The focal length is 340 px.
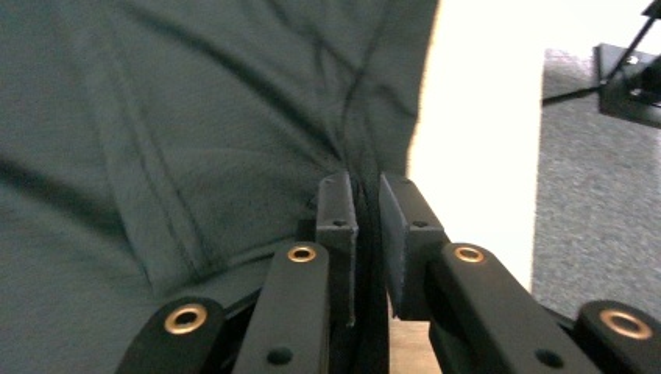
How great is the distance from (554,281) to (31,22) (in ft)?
3.06

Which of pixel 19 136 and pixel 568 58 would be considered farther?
pixel 568 58

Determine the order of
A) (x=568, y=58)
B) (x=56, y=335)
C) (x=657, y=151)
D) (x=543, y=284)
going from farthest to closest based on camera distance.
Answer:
(x=568, y=58), (x=657, y=151), (x=543, y=284), (x=56, y=335)

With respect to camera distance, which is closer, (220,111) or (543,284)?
(220,111)

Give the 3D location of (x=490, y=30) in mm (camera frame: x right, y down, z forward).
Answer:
(77, -75, 162)

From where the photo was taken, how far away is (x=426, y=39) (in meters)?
0.16

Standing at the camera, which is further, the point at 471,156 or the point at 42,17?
the point at 42,17

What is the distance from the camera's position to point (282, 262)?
0.07 metres

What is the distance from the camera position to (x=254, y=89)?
0.15 meters

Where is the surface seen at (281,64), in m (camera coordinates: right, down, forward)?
(-0.023, -0.058, 0.160)

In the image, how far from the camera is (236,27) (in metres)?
0.16

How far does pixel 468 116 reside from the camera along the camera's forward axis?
14.0 centimetres

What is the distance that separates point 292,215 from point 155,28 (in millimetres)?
117

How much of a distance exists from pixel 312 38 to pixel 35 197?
0.13 m

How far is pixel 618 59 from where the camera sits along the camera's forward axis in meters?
0.99

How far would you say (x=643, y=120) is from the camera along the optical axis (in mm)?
967

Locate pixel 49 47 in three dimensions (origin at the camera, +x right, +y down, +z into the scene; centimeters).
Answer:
(-13.0, -6.5, 15.6)

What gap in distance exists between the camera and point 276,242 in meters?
0.12

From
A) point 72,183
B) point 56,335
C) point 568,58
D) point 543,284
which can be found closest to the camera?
point 56,335

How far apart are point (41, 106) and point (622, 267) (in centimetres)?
105.0

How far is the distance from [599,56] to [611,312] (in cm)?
137.0

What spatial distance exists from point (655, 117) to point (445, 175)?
48.58 inches

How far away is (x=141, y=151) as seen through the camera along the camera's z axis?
0.14 m
